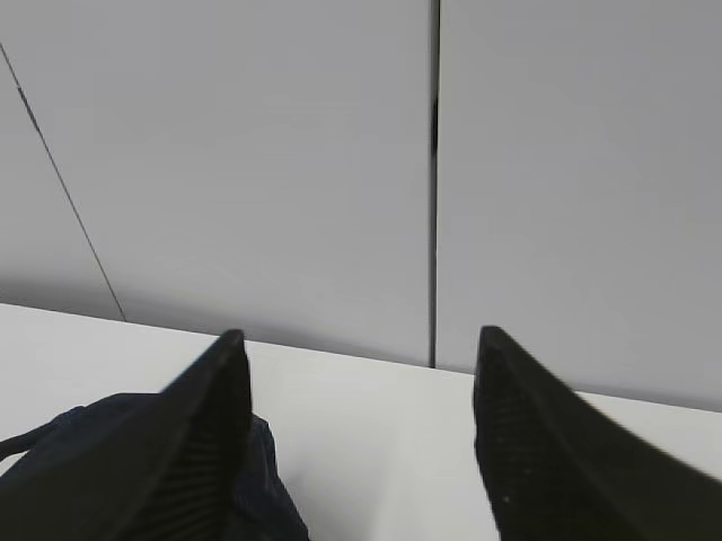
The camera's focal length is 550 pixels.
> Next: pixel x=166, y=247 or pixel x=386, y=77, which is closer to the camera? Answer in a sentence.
Looking at pixel x=166, y=247 and pixel x=386, y=77, the camera sits closer to pixel x=386, y=77.
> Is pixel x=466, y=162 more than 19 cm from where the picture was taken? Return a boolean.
true
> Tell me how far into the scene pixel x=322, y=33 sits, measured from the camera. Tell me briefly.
The distance between the lens and pixel x=322, y=33 is 36.6 cm.
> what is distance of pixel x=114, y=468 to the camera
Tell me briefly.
The scene depth at pixel x=114, y=468 is 6.9 cm.
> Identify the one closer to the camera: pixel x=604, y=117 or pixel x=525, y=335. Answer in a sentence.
Checking pixel x=604, y=117 against pixel x=525, y=335, the one with less depth is pixel x=604, y=117.
